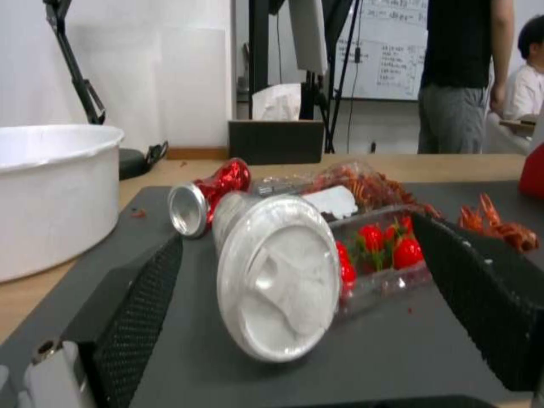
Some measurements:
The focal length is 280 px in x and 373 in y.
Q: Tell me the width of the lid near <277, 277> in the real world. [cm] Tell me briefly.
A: roughly 9 centimetres
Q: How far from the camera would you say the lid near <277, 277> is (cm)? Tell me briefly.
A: Maybe 18 centimetres.
